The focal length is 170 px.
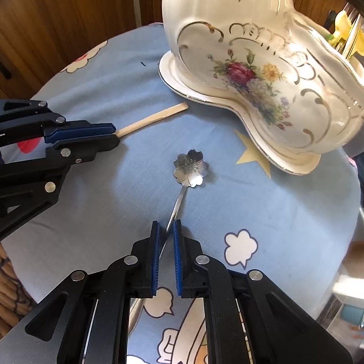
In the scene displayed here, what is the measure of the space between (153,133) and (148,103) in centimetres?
3.4

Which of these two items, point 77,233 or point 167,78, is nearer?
point 77,233

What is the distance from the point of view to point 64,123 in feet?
0.344

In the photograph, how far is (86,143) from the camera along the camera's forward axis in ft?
0.366

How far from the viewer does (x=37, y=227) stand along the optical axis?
11.1 centimetres

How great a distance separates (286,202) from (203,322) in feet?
0.422

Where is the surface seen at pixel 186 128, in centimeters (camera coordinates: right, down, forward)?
(0.5, -4.7, 14.6)

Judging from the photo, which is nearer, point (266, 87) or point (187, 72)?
point (266, 87)

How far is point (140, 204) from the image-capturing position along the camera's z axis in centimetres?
12.7

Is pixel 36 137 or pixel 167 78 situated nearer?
pixel 36 137

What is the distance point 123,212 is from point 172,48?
133mm

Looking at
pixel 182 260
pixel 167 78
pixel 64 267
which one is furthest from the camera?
pixel 167 78

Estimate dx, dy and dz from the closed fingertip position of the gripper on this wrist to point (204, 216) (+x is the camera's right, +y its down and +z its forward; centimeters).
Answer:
(2.7, -1.3, 0.1)

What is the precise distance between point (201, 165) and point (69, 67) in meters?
0.223

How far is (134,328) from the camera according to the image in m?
0.100

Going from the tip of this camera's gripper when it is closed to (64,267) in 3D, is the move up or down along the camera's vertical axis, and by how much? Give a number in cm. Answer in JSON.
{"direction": "down", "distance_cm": 3.3}

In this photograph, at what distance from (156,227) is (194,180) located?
0.151 feet

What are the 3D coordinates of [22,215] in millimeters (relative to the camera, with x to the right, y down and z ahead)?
(-87, 18, 63)

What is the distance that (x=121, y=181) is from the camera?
129 millimetres

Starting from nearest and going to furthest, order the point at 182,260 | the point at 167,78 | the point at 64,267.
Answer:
the point at 182,260 → the point at 64,267 → the point at 167,78

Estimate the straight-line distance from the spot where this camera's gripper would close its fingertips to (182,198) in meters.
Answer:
0.028

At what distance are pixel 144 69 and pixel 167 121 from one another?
7.6 centimetres

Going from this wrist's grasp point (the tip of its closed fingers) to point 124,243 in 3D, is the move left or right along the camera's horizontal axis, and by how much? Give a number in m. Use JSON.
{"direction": "left", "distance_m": 0.033}

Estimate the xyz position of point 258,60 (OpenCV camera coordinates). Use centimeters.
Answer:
(4.6, -7.1, 7.5)

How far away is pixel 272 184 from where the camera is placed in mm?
142

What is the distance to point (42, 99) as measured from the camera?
0.469 feet

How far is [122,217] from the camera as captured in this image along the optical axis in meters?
0.123
